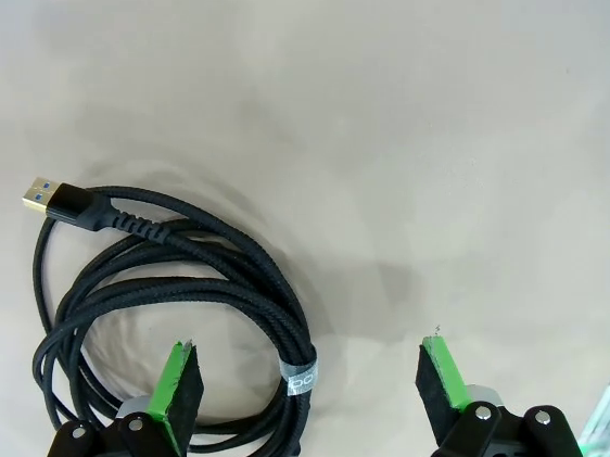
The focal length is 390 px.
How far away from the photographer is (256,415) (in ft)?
0.579

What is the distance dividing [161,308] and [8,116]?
10.8 centimetres

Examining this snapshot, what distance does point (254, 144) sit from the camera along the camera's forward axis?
0.134 meters

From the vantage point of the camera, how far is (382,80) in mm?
127

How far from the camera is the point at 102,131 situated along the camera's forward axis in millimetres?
131

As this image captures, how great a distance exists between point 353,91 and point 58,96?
0.112 metres

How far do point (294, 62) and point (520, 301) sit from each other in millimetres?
137

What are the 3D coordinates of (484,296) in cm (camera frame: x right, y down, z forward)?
(7.7, 2.9, 15.5)

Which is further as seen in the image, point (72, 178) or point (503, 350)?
point (503, 350)

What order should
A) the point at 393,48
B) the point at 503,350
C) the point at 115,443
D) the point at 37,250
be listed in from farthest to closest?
1. the point at 503,350
2. the point at 37,250
3. the point at 393,48
4. the point at 115,443

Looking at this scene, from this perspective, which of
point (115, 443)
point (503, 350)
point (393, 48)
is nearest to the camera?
point (115, 443)

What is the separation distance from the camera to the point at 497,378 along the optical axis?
0.562 ft

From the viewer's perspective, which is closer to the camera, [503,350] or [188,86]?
[188,86]

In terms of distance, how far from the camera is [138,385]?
172mm

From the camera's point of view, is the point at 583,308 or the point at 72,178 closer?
the point at 72,178

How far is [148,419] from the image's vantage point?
0.293 ft

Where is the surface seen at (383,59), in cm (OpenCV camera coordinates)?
(2.7, -5.8, 12.4)

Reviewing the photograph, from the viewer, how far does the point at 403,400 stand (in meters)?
0.174

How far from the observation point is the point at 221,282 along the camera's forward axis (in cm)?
13.2

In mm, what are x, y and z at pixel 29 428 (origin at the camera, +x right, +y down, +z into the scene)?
(-184, 130, 191)

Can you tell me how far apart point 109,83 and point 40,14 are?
47mm

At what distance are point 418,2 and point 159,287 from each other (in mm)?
135

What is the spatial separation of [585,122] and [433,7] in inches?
3.09
